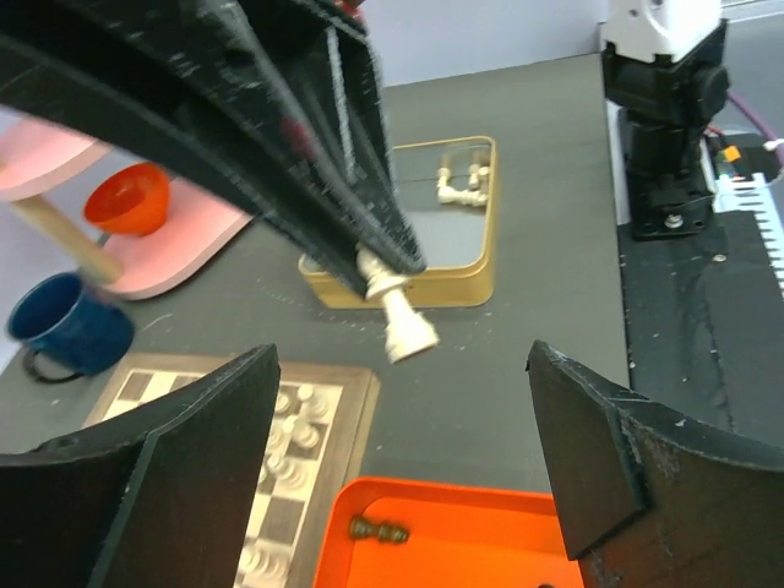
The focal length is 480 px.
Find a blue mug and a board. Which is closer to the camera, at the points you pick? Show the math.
Blue mug: at (64, 321), depth ≈ 47.5 cm
Board: at (287, 521), depth ≈ 35.1 cm
Comparison: 35.1 < 47.5
Closer: board
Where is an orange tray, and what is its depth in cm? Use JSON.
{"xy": [474, 535], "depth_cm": 33.1}
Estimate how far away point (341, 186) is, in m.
0.135
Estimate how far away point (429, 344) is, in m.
0.146
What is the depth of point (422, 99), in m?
0.691
